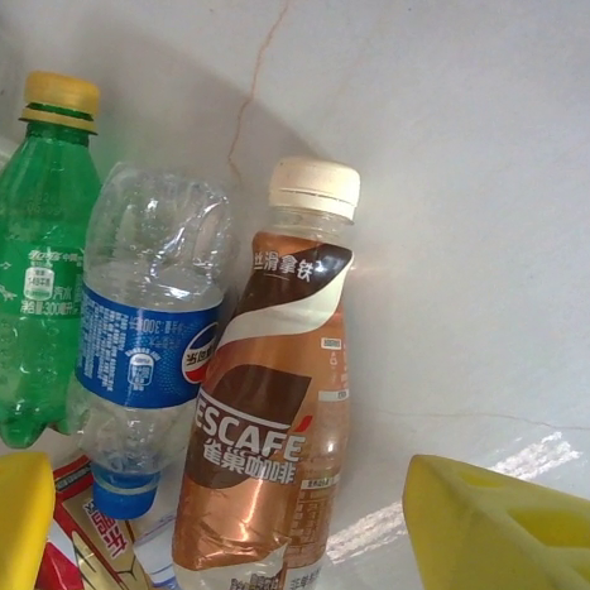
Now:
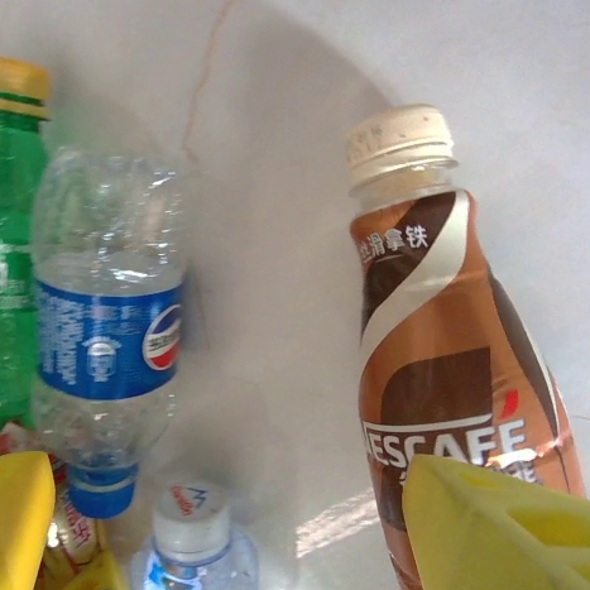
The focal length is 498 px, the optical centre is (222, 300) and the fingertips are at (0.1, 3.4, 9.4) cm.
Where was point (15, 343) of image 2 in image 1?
[58, 348]
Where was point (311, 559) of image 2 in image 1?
[346, 567]
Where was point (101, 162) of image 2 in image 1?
[157, 181]
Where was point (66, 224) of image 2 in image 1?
[121, 239]
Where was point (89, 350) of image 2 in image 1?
[130, 360]
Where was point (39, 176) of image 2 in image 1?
[92, 189]
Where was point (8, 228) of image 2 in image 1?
[56, 236]
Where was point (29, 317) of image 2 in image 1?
[73, 324]
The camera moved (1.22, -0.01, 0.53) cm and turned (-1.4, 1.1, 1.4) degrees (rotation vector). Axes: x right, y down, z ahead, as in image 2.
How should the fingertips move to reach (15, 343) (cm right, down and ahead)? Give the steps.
Match in image 1: (58, 348)
Lens distortion: small
Corrected for the turn = (58, 348) rotated by (1.4, -1.1, -1.4) degrees = (49, 340)
Disparity in x = 49 - 15 = 34 px
Pixels from centre = 49 - 222 = -173 px
Depth = (focal length * move right - pixels from centre * move ahead) / disparity = (498 * 1.22 - (-173) * 0.53) / 34 = (607.56 - (-91.69)) / 34 = 699.25 / 34 = 20.6 cm
Right of the camera = (x - centre x) * depth / focal length = (15 - 222) * 20.6 / 498 = -8.6 cm
Down from the camera = (y - centre y) * depth / focal length = (343 - 300) * 20.6 / 498 = 1.8 cm
Offset = (right, down, depth) - fingertips = (-8.6, 1.8, 20.6) - (0.1, 3.4, 9.4) = (-8.7, -1.6, 11.2) cm
Between the fingers? no
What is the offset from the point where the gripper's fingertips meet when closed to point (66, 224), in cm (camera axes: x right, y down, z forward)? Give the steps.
Match in image 1: (121, 239)
Lens distortion: small
Corrected for the turn = (121, 239) rotated by (1.4, -1.1, -1.4) degrees = (109, 229)
Disparity in x = 109 - 66 = 43 px
Pixels from centre = 109 - 222 = -113 px
Depth = (focal length * move right - pixels from centre * move ahead) / disparity = (498 * 1.22 - (-113) * 0.53) / 43 = (607.56 - (-59.89)) / 43 = 667.45 / 43 = 15.5 cm
Right of the camera = (x - centre x) * depth / focal length = (66 - 222) * 15.5 / 498 = -4.9 cm
Down from the camera = (y - centre y) * depth / focal length = (224 - 300) * 15.5 / 498 = -2.4 cm
Offset = (right, down, depth) - fingertips = (-4.9, -2.4, 15.5) - (0.1, 3.4, 9.4) = (-5.0, -5.8, 6.1) cm
Between the fingers? no
